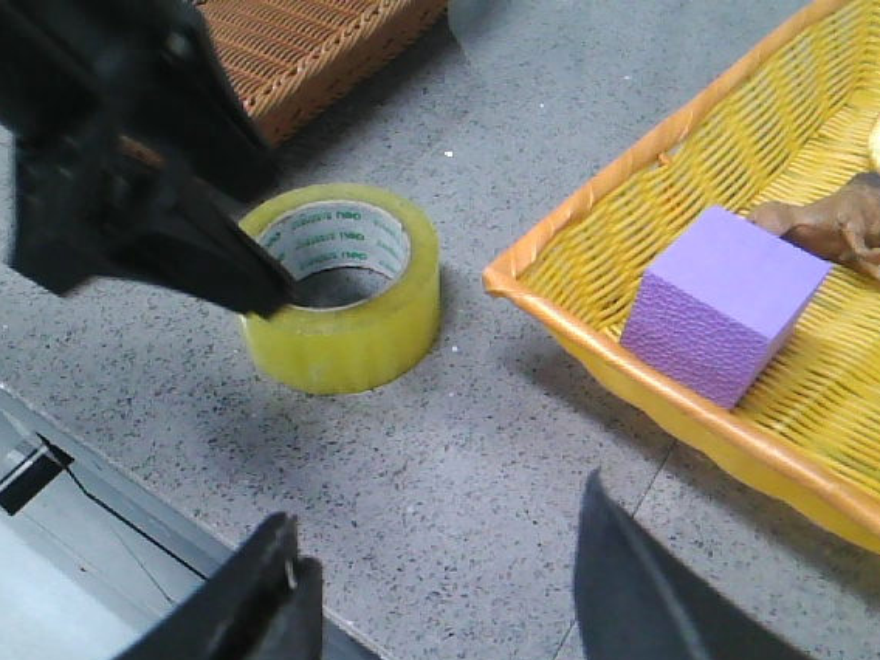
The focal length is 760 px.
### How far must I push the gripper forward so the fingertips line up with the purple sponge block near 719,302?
0.211 meters.

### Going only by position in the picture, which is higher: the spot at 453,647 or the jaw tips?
The jaw tips.

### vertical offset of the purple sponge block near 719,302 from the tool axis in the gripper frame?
Down 0.022 meters.

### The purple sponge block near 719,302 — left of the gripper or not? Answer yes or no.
No.

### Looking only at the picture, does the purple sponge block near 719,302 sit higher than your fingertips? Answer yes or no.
Yes.

